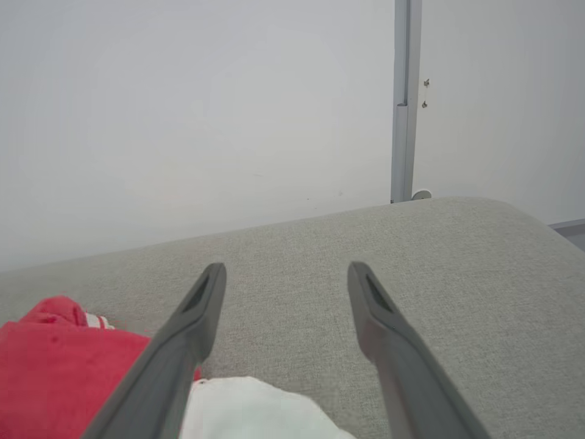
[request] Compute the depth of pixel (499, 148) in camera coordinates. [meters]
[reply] 0.661 meters
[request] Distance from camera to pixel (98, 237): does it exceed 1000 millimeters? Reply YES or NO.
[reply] NO
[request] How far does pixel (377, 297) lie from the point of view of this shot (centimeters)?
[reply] 8.9 centimeters
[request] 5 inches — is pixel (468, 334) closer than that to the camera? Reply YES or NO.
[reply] NO
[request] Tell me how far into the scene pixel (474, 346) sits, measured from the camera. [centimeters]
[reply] 23.7 centimeters
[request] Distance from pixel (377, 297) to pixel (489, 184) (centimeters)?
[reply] 75.1 centimeters
